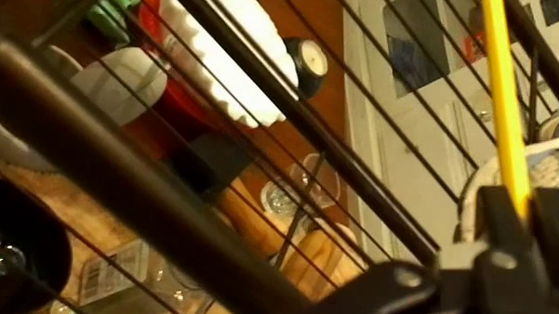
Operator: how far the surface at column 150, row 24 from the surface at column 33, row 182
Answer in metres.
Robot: 0.165
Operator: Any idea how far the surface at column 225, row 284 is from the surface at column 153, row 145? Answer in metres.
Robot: 0.416
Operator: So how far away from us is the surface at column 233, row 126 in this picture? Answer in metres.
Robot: 0.574
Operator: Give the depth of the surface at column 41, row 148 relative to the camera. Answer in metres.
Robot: 0.141
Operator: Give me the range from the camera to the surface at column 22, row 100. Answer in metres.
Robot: 0.136
